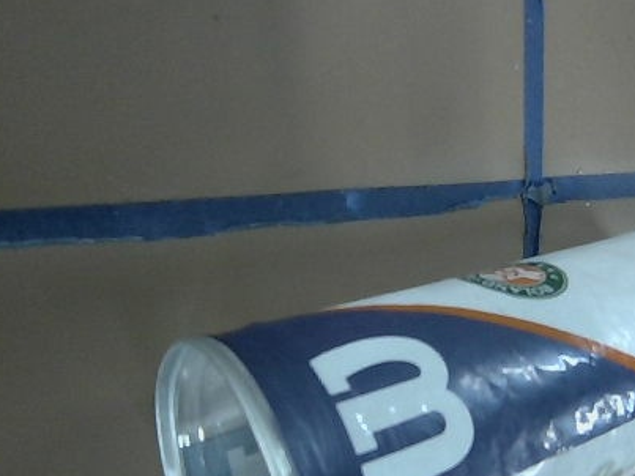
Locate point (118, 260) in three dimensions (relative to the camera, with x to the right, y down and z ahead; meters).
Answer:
(-0.050, 0.006, 0.189)

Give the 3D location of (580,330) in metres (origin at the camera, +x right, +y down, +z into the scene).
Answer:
(0.066, 0.023, 0.180)

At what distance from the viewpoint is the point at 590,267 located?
20.4 centimetres

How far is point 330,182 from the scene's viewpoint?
0.22 meters

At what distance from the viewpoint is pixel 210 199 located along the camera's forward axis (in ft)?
0.66

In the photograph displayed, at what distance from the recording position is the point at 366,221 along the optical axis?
0.23m

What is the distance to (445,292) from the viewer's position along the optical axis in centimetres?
18.1

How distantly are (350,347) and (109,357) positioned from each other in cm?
7.0

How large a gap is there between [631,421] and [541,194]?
4.09 inches

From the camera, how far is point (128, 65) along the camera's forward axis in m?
0.19

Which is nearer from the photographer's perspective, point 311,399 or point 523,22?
point 311,399

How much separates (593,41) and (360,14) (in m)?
0.11

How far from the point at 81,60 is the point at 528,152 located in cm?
15.4

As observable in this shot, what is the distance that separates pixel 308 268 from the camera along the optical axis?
217mm

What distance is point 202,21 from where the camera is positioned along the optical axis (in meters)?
0.20

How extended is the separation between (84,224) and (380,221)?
90 mm

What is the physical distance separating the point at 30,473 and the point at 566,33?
227 mm

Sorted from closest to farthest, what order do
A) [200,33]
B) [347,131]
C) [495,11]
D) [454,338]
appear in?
[454,338]
[200,33]
[347,131]
[495,11]

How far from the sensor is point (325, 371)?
5.78 inches

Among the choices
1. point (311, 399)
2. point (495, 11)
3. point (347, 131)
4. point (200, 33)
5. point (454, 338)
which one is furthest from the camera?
point (495, 11)

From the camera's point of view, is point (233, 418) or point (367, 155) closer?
point (233, 418)

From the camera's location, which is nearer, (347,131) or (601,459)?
(601,459)

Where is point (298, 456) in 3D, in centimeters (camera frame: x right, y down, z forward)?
(-0.4, 4.1, 13.4)
